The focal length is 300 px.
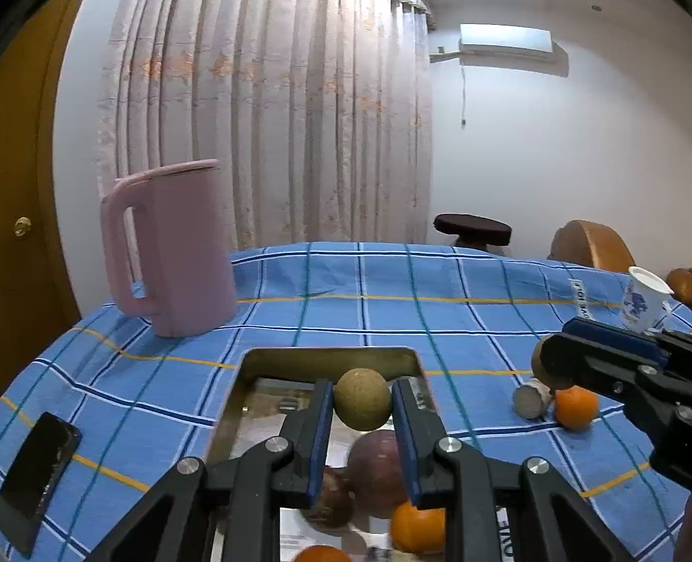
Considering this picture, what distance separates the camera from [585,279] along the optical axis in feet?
1.356

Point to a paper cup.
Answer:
[642, 297]

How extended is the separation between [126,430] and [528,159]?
2801 mm

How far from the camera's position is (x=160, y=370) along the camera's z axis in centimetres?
26.7

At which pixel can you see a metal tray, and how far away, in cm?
(331, 355), 24.7 cm

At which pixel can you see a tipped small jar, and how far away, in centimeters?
(531, 399), 20.6 centimeters

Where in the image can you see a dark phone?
(36,481)

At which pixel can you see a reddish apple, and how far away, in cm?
[376, 467], 13.7 cm

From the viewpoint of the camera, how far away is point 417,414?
0.090 meters

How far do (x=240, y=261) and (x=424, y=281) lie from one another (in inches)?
11.75

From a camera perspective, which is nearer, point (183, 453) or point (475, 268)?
point (183, 453)

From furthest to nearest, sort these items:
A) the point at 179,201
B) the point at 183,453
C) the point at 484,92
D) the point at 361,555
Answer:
the point at 484,92 > the point at 179,201 > the point at 183,453 > the point at 361,555

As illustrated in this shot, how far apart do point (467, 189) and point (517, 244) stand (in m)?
0.663

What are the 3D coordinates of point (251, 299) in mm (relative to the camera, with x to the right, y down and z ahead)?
(-143, 26, 430)

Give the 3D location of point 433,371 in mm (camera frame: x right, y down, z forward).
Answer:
(87, 90, 276)

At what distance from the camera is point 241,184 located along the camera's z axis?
3.552 ft

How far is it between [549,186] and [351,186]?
5.772 feet

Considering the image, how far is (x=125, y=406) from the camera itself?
209 mm

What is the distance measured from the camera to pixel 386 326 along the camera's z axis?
361mm

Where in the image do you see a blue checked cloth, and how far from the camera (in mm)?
(451, 288), 424 mm

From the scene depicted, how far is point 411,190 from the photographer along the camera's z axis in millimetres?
2283

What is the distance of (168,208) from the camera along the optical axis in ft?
0.945

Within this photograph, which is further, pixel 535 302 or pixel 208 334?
pixel 535 302
